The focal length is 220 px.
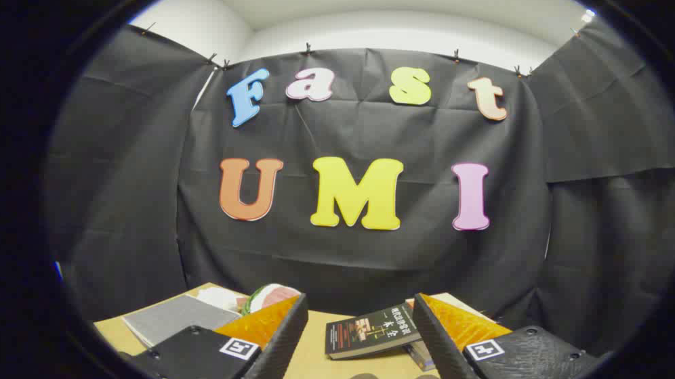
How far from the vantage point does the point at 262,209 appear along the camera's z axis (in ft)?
2.989

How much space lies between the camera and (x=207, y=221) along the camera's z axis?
933 mm

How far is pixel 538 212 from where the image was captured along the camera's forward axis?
648 mm

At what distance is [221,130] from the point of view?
103.8cm

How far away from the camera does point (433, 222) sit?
77.3 centimetres

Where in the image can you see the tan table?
[310, 375]

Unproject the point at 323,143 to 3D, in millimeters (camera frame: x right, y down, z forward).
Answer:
(-62, -220, 904)

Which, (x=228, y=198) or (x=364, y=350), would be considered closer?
(x=364, y=350)

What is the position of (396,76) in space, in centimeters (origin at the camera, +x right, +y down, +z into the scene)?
(25.5, -63.0, 88.4)

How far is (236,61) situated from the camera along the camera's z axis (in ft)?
3.716

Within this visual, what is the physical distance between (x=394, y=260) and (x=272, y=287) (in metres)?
0.463

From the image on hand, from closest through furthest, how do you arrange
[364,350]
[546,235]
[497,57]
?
[364,350]
[546,235]
[497,57]

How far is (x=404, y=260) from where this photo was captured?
30.11 inches

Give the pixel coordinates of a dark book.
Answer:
(371, 332)

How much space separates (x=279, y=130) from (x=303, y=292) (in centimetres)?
82.6

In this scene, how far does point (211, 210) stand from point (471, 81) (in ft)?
4.912

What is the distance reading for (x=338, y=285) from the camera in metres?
0.790

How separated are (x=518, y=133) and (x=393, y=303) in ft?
3.473

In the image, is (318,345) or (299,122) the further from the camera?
(299,122)
